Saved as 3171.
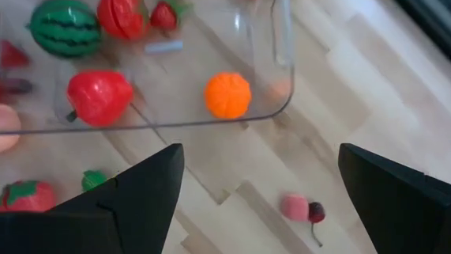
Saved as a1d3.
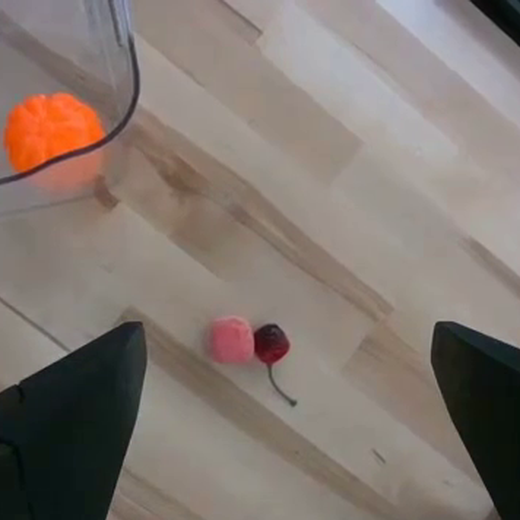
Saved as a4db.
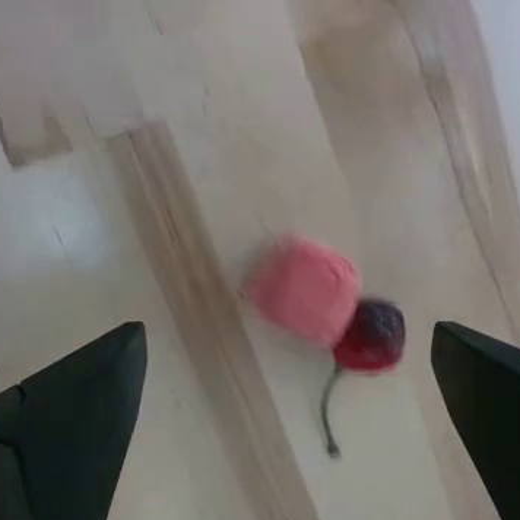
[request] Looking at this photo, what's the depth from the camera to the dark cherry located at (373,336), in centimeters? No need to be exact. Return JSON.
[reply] {"answer_cm": 13}
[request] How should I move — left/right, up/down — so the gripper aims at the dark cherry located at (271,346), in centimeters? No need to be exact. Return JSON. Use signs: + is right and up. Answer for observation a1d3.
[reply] {"right_cm": 0, "up_cm": -9}
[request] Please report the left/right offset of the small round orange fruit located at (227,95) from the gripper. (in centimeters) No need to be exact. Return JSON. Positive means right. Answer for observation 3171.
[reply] {"right_cm": -3}
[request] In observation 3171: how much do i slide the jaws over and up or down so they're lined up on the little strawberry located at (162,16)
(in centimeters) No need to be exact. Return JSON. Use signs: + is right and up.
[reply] {"right_cm": -10, "up_cm": 5}
